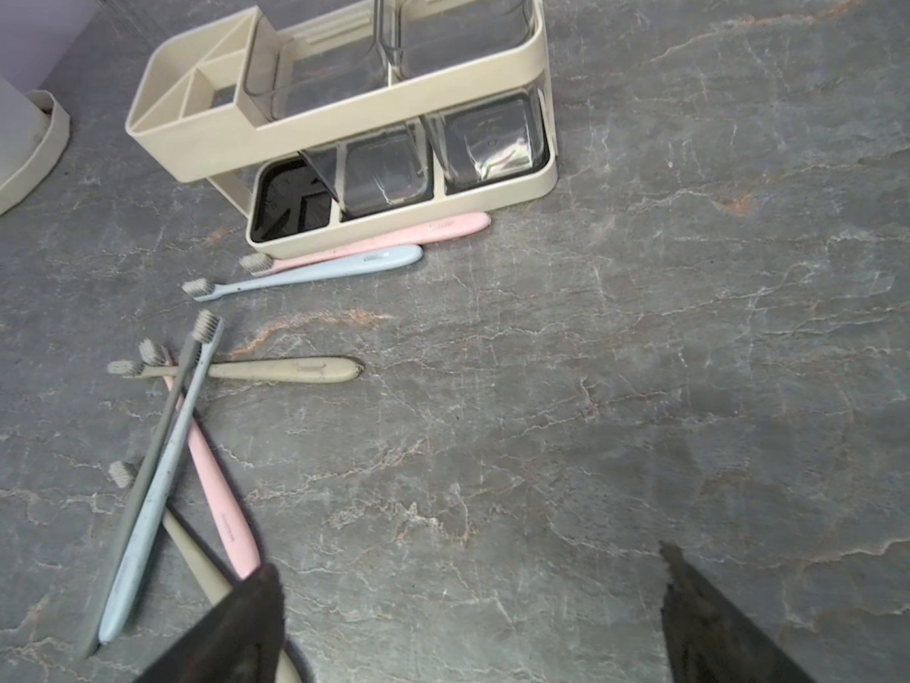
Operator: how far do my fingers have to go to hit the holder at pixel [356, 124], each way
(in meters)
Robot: 0.063 m to the left; 0.080 m up; 0.199 m forward
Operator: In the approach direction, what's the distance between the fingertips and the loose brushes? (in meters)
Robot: 0.153 m
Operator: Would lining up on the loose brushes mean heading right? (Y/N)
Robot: N
